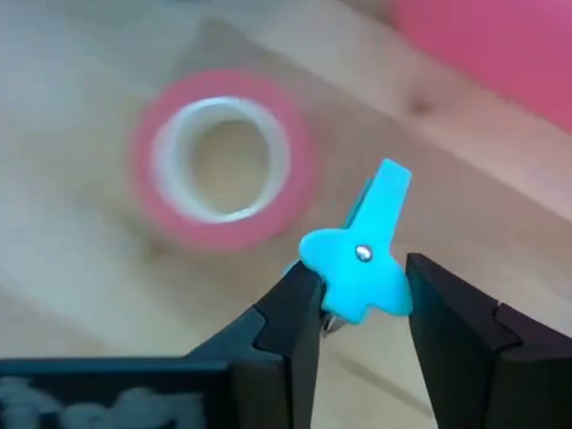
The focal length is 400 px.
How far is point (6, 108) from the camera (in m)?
0.16
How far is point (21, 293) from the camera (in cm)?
15.8
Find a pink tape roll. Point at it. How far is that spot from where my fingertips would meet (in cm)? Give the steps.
Where the fingertips would meet: at (373, 277), depth ≈ 10.9 cm
Pink tape roll: at (221, 96), depth ≈ 13.6 cm
Forward = object depth − fingertip depth = 13.6 − 10.9 = 2.7 cm
Right of the fingertips ≈ -5.0 cm
Down from the fingertips ≈ -5.8 cm
Total distance = √(forward² + right² + down²) = √(2.7² + (-5.0)² + (-5.8)²) = 8.1 cm
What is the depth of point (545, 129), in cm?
16.3
